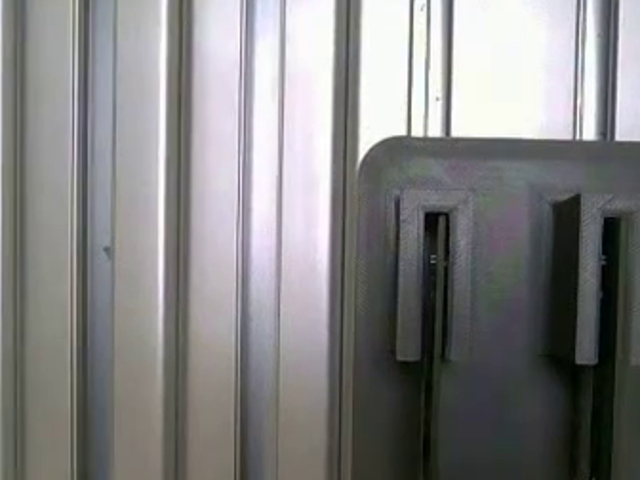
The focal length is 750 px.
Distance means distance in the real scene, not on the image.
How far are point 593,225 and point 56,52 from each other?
133 millimetres

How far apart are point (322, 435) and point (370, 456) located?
0.57 inches

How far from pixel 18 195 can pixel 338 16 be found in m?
0.089

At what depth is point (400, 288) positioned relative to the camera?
15.3 cm

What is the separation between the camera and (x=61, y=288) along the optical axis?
0.612 ft

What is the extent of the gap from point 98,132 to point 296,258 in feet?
0.189

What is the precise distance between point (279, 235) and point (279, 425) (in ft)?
0.152

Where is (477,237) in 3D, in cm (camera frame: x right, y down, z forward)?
(3.6, 0.0, 17.2)

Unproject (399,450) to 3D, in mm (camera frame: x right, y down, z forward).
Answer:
(18, 49, 169)

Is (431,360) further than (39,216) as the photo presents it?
No

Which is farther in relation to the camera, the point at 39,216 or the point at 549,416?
the point at 39,216

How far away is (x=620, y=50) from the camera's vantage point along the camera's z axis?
18.1 cm

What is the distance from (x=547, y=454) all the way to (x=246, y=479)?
0.240 feet

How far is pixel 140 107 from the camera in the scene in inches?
7.42

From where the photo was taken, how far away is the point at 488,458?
16.8cm

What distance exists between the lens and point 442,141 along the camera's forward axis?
17.5 cm

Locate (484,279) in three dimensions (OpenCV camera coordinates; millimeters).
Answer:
(38, 9, 171)

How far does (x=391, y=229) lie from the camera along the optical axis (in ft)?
0.567

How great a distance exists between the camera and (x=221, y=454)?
0.181 meters

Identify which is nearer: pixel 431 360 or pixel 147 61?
pixel 431 360

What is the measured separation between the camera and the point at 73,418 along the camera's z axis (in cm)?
18.3
